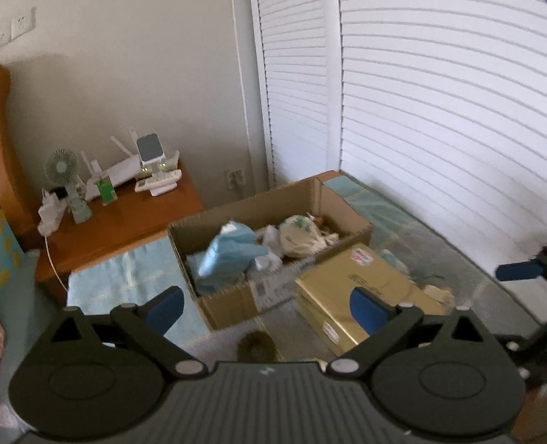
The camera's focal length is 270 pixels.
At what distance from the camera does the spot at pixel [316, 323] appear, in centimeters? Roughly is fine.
26 cm from the camera.

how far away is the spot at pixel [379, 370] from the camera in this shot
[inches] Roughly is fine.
About 2 in from the camera.

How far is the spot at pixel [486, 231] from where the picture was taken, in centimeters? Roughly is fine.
Close to 30 cm.

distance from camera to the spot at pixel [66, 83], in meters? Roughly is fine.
Estimated at 0.55 m.

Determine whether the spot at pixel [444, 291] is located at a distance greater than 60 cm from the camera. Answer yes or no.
no

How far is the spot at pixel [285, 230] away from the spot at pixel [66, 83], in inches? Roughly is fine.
roughly 33 in

